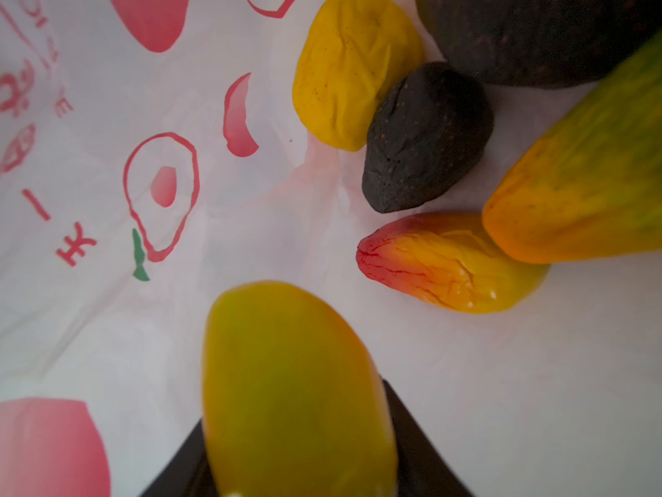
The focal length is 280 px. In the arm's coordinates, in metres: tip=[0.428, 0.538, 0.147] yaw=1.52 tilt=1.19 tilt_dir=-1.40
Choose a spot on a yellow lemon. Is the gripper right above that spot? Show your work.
Yellow lemon: at (351, 73)
Going straight down, the gripper lands at: (479, 311)
Error right in the image: about -0.100 m
Error up in the image: about 0.071 m
Image right, in the arm's axes = (cos(yaw), sin(yaw)) = (cos(1.52), sin(1.52)) = (0.051, 0.999)
Image up, in the arm's axes = (-sin(yaw), cos(yaw)) = (-0.999, 0.051)
Move = error right * image right + error up * image up = -0.100 * (0.051, 0.999) + 0.071 * (-0.999, 0.051) = (-0.076, -0.096) m
Goal = tip + move = (0.428, 0.538) + (-0.076, -0.096) = (0.352, 0.442) m
Distance to move = sqrt((-0.076)^2 + (-0.096)^2) = 0.122 m
Lined up (within 0.02 m)? 0.122 >= 0.02, so no
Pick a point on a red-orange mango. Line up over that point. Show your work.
Red-orange mango: at (447, 262)
Going straight down, the gripper lands at: (479, 311)
Error right in the image: about -0.020 m
Error up in the image: about 0.012 m
Image right, in the arm's axes = (cos(yaw), sin(yaw)) = (cos(1.52), sin(1.52)) = (0.051, 0.999)
Image up, in the arm's axes = (-sin(yaw), cos(yaw)) = (-0.999, 0.051)
Move = error right * image right + error up * image up = -0.020 * (0.051, 0.999) + 0.012 * (-0.999, 0.051) = (-0.013, -0.019) m
Goal = tip + move = (0.428, 0.538) + (-0.013, -0.019) = (0.415, 0.519) m
Distance to move = sqrt((-0.013)^2 + (-0.019)^2) = 0.023 m
Lined up already (within 0.02 m)? 0.023 >= 0.02, so no
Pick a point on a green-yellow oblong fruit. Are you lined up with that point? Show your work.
Green-yellow oblong fruit: at (614, 172)
Going straight down, the gripper lands at: (479, 311)
Error right in the image: about 0.012 m
Error up in the image: about 0.069 m
Image right, in the arm's axes = (cos(yaw), sin(yaw)) = (cos(1.52), sin(1.52)) = (0.051, 0.999)
Image up, in the arm's axes = (-sin(yaw), cos(yaw)) = (-0.999, 0.051)
Move = error right * image right + error up * image up = 0.012 * (0.051, 0.999) + 0.069 * (-0.999, 0.051) = (-0.068, 0.016) m
Goal = tip + move = (0.428, 0.538) + (-0.068, 0.016) = (0.360, 0.554) m
Distance to move = sqrt((-0.068)^2 + 0.016^2) = 0.070 m
Lined up (within 0.02 m)? 0.070 >= 0.02, so no
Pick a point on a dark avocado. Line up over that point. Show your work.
Dark avocado: at (425, 138)
Going straight down, the gripper lands at: (479, 311)
Error right in the image: about -0.051 m
Error up in the image: about 0.054 m
Image right, in the arm's axes = (cos(yaw), sin(yaw)) = (cos(1.52), sin(1.52)) = (0.051, 0.999)
Image up, in the arm's axes = (-sin(yaw), cos(yaw)) = (-0.999, 0.051)
Move = error right * image right + error up * image up = -0.051 * (0.051, 0.999) + 0.054 * (-0.999, 0.051) = (-0.057, -0.048) m
Goal = tip + move = (0.428, 0.538) + (-0.057, -0.048) = (0.371, 0.490) m
Distance to move = sqrt((-0.057)^2 + (-0.048)^2) = 0.075 m
Lined up already (within 0.02 m)? 0.075 >= 0.02, so no
